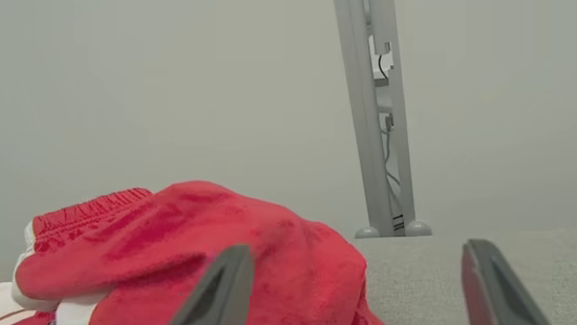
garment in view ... Yes.
